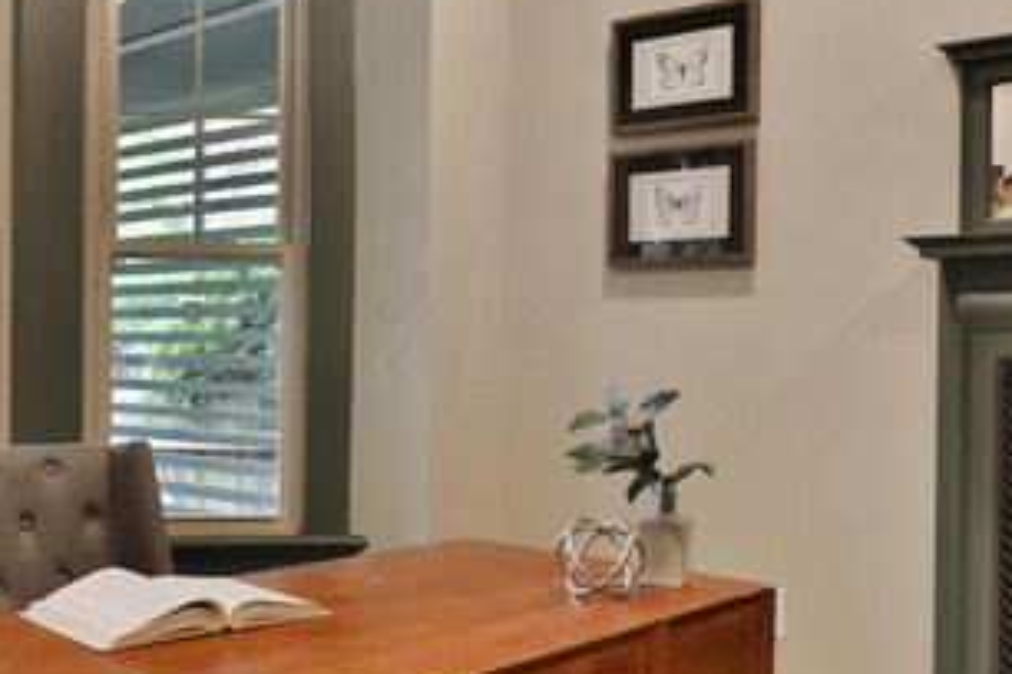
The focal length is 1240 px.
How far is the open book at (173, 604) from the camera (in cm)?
162.2
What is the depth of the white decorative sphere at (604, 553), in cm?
195.0
